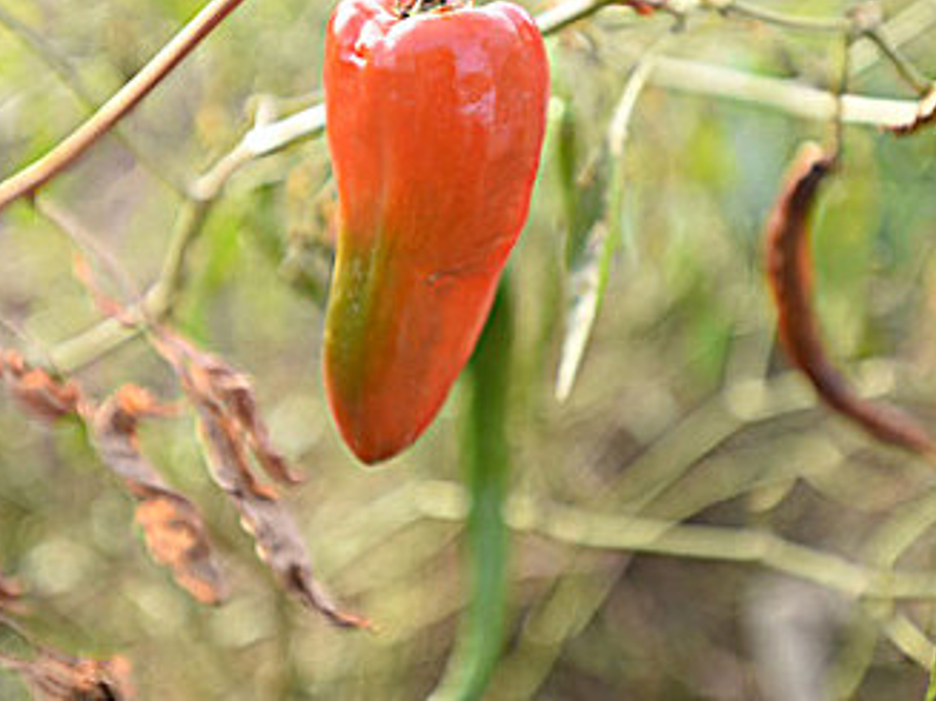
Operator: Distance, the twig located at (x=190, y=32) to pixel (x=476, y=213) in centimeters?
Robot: 7.1
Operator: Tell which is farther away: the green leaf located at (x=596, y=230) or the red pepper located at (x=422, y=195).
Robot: green leaf
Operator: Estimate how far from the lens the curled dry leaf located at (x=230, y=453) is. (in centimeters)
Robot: 60.3
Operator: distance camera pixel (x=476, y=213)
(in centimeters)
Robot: 52.1
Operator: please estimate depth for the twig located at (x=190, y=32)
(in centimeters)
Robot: 51.1
